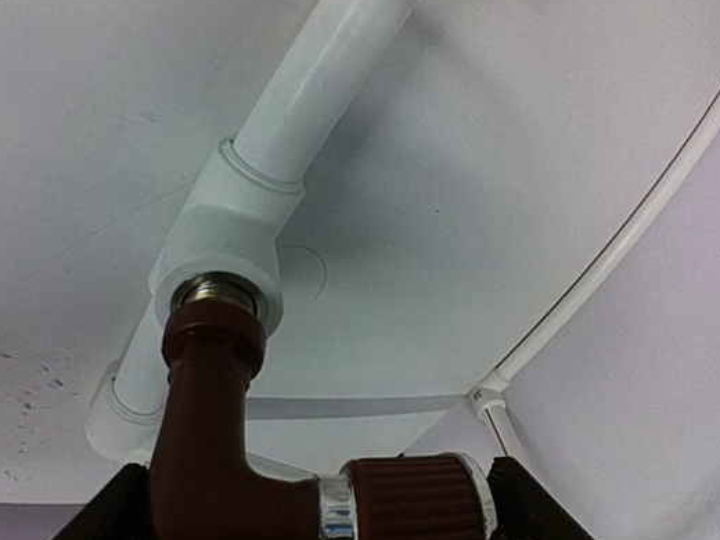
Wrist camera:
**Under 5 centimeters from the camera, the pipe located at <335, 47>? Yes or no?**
no

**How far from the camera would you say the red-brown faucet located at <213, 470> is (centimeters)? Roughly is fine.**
Close to 8 centimeters.

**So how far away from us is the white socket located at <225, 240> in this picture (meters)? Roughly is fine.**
It's 0.13 meters away.

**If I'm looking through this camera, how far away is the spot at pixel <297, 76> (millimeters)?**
I'd say 131 millimeters.

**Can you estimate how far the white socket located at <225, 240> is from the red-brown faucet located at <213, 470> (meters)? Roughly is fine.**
About 0.07 meters, straight-line.

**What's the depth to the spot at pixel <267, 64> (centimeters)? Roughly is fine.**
Around 15 centimeters.

